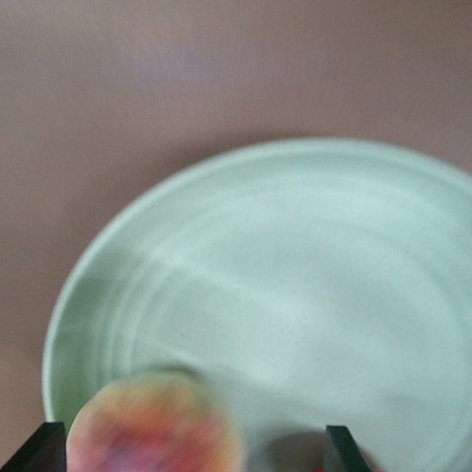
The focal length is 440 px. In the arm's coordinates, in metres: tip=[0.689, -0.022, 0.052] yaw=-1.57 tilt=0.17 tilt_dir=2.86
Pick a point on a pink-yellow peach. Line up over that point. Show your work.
Pink-yellow peach: at (150, 461)
Where the gripper would land: (203, 407)
Gap right in the image ≈ -0.019 m
Gap up in the image ≈ -0.013 m
Image right, in the arm's axes = (cos(yaw), sin(yaw)) = (cos(-1.57), sin(-1.57)) = (0.001, -1.000)
Image up, in the arm's axes = (-sin(yaw), cos(yaw)) = (1.000, 0.001)
Move = gap right * image right + gap up * image up = -0.019 * (0.001, -1.000) + (-0.013) * (1.000, 0.001) = (-0.013, 0.019) m
Target = tip + move = (0.689, -0.022) + (-0.013, 0.019) = (0.676, -0.003) m
Distance to move = sqrt((-0.013)^2 + 0.019^2) = 0.023 m
Lined up before moving (within 0.02 m)? 0.023 >= 0.02, so no
